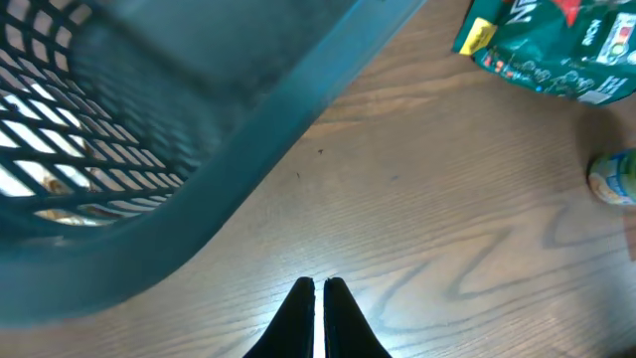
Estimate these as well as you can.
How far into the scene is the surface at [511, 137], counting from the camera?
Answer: 40 centimeters
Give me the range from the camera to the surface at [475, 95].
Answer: 40 centimeters
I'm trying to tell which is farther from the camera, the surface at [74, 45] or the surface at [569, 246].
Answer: The surface at [569, 246]
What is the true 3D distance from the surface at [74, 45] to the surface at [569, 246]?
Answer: 61 centimeters
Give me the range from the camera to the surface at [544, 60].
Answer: 35 centimeters
